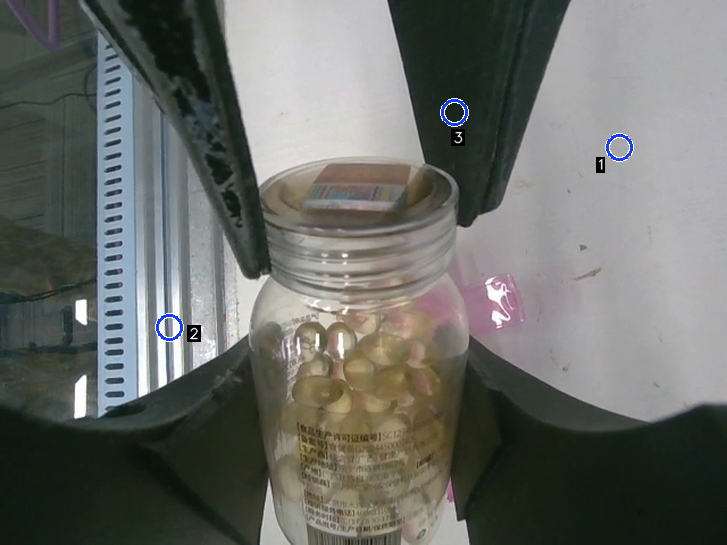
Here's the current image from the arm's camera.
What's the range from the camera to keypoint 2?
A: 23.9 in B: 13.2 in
B
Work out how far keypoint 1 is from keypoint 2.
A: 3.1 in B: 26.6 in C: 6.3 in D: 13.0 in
D
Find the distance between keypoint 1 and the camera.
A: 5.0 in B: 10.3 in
B
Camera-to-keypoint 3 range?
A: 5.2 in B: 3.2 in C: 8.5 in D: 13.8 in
B
